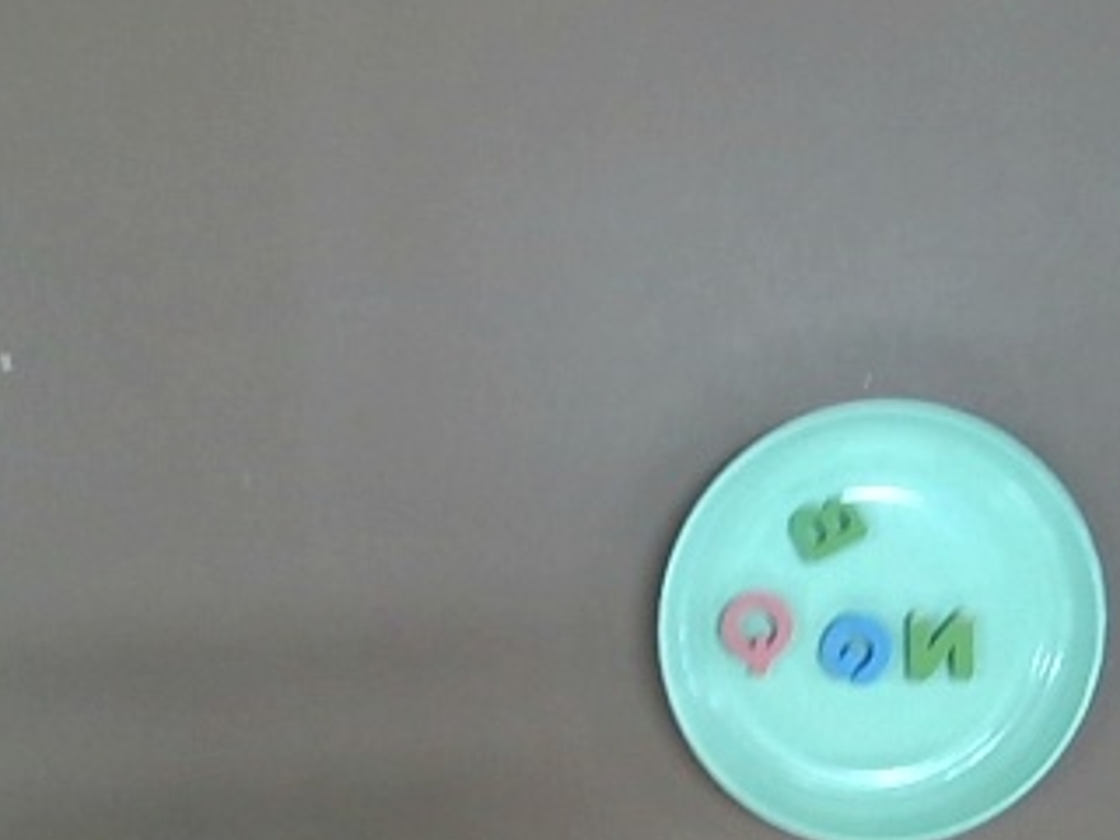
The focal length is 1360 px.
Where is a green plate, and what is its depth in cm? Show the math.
Pixel: (880, 600)
Edges: (721, 784), (1041, 465)
Size in the image = √((1041 − 721)² + (784 − 465)²) = 452 px
Real size ≈ 20.0 cm
Depth = focal length × real size ÷ size in the image = 1360 × 20.0 ÷ 452 = 60.2 cm
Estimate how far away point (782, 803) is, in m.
0.61
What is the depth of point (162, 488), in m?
0.61
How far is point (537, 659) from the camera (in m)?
0.62
